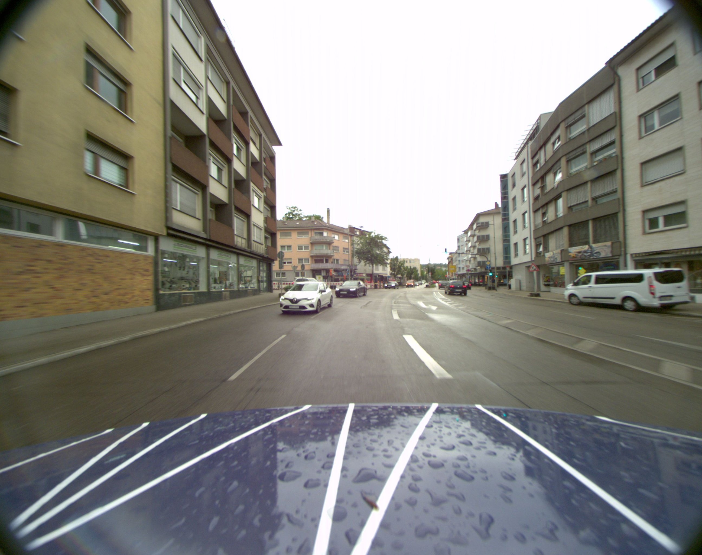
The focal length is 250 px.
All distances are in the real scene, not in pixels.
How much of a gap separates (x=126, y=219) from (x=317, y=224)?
1716 inches

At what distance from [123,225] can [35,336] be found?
4.09 meters

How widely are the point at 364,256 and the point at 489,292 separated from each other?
2610 cm

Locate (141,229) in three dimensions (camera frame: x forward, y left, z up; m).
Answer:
(9.59, 8.21, 1.99)

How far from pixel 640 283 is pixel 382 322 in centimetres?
1288

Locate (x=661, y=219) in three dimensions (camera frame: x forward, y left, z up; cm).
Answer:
(1425, -1786, 353)

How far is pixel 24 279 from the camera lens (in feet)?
21.3

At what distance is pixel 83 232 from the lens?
8.99m

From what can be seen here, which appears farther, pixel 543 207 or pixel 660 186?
pixel 543 207

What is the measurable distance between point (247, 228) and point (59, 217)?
12433 mm

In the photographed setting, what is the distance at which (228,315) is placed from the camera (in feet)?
35.8

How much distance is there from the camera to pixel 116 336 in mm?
7003

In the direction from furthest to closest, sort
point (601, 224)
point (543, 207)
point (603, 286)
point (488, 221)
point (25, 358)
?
point (488, 221) > point (543, 207) > point (601, 224) > point (603, 286) > point (25, 358)

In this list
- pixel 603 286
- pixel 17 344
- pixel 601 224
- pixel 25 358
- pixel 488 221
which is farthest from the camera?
pixel 488 221

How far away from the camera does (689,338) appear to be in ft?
22.2

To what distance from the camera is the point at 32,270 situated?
21.9 feet

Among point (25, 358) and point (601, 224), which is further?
point (601, 224)

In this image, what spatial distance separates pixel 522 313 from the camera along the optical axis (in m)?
11.3

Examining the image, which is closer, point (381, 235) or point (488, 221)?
point (381, 235)

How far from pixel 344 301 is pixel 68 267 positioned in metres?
13.2

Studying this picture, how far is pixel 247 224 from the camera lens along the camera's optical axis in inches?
770

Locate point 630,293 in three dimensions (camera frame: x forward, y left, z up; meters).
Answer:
(12.05, -13.59, -0.65)

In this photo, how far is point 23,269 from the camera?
648 cm
